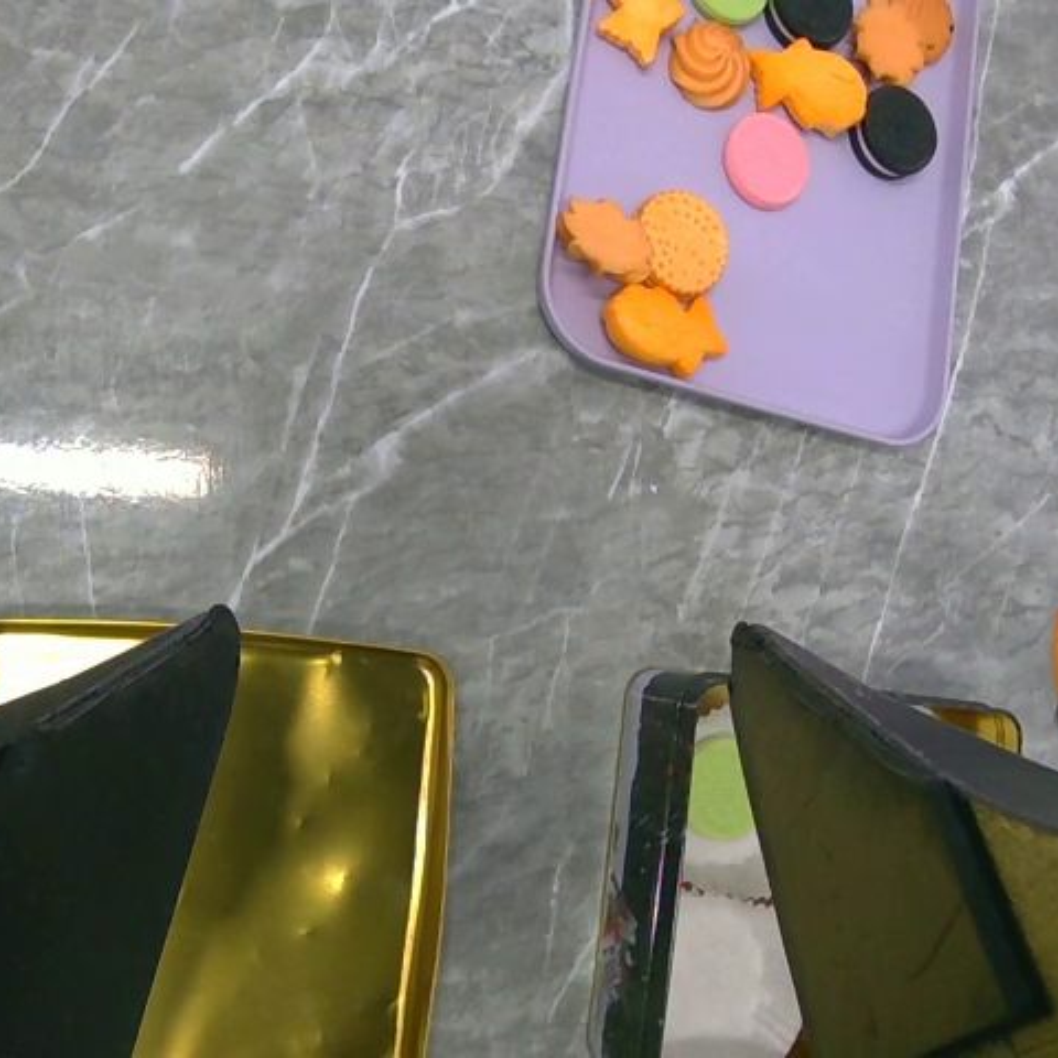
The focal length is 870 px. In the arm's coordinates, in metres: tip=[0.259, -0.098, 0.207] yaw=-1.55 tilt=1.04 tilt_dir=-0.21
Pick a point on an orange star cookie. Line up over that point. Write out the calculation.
Orange star cookie: pixel (629, 31)
Where the gripper would land: (320, 632)
Error right in the picture: about 0.123 m
Error up in the picture: about 0.269 m
Picture right, in the arm's axes = (cos(yaw), sin(yaw)) = (cos(-1.55), sin(-1.55)) = (0.021, -1.000)
Picture up, in the arm's axes = (-sin(yaw), cos(yaw)) = (1.000, 0.021)
Move = error right * picture right + error up * picture up = 0.123 * (0.021, -1.000) + 0.269 * (1.000, 0.021) = (0.272, -0.117) m
Target = tip + move = (0.259, -0.098) + (0.272, -0.117) = (0.531, -0.215) m
Length of the move = sqrt(0.272^2 + (-0.117)^2) = 0.296 m
Lined up before the move (within 0.02 m)? 0.296 >= 0.02, so no
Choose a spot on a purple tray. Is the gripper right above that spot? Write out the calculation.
Purple tray: pixel (834, 296)
Where the gripper would land: (320, 632)
Error right in the picture: about 0.243 m
Error up in the picture: about 0.167 m
Picture right, in the arm's axes = (cos(yaw), sin(yaw)) = (cos(-1.55), sin(-1.55)) = (0.021, -1.000)
Picture up, in the arm's axes = (-sin(yaw), cos(yaw)) = (1.000, 0.021)
Move = error right * picture right + error up * picture up = 0.243 * (0.021, -1.000) + 0.167 * (1.000, 0.021) = (0.172, -0.239) m
Target = tip + move = (0.259, -0.098) + (0.172, -0.239) = (0.431, -0.337) m
Length of the move = sqrt(0.172^2 + (-0.239)^2) = 0.294 m
Lined up (within 0.02 m)? 0.294 >= 0.02, so no
